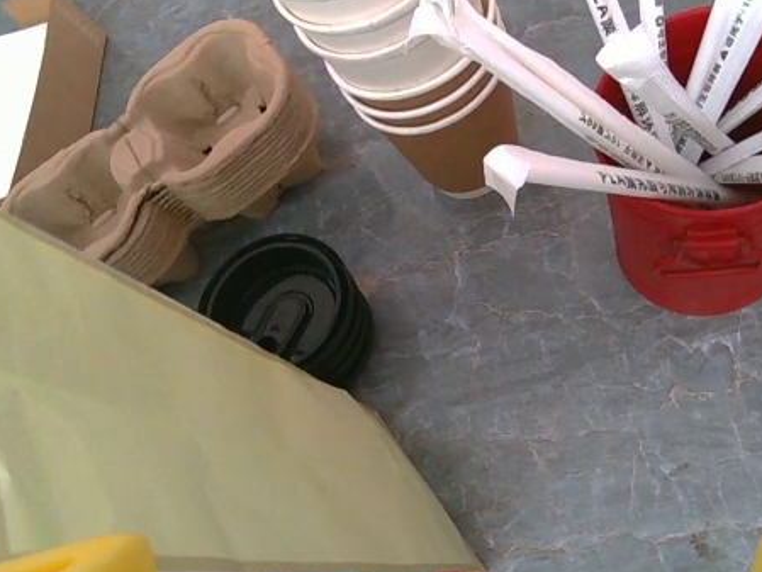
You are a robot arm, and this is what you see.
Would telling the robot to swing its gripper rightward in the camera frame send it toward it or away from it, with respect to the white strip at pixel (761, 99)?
toward it

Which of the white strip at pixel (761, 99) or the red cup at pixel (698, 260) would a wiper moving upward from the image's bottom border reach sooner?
the red cup

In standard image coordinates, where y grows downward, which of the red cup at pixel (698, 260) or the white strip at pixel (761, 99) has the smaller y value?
the white strip

